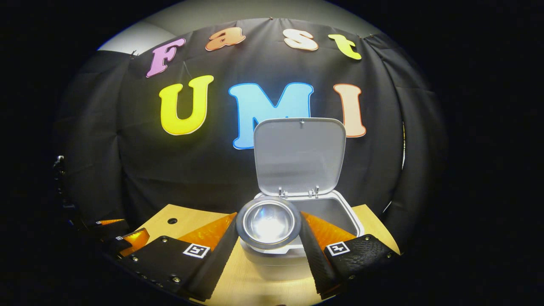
* **nearer the camera, the point at <368, 168> or the point at <267, 219>:** the point at <267, 219>
* **depth margin the point at <235, 83> over the point at <330, 133>:** 0.22 meters
* **the point at <205, 169> z-depth:** 0.55 meters
* **the point at <247, 91> distance from viewpoint:** 0.49 meters
* **the point at <207, 167> depth (from camera):** 0.55 meters
* **the point at <207, 167>–the point at <205, 169> distance:** 0.02 meters
